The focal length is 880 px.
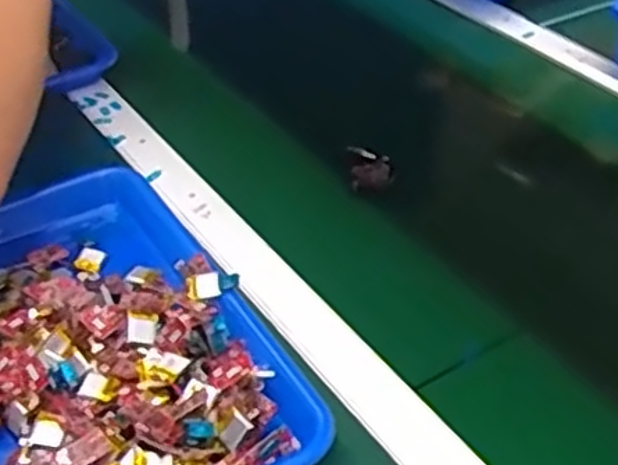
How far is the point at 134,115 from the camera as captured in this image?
80.4cm

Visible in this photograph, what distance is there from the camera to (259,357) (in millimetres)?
552

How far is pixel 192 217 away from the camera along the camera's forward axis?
2.237 feet

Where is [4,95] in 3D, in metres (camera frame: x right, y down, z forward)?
(-0.192, -0.087, 0.562)

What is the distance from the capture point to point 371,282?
1091 millimetres

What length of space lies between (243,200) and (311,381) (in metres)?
0.482

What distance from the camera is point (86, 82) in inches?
32.82

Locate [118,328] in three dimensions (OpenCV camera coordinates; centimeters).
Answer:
(-11.7, 5.9, 54.3)

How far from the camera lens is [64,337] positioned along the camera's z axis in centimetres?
54.6

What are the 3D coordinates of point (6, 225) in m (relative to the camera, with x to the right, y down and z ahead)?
(-0.228, -0.005, 0.667)

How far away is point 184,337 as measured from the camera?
531 millimetres

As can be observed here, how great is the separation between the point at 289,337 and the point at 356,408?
63 mm

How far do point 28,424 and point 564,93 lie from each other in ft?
2.841

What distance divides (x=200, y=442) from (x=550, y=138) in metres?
0.974

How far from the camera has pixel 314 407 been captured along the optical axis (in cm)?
51.2

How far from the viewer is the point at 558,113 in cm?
118.2

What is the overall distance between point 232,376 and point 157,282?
122 mm
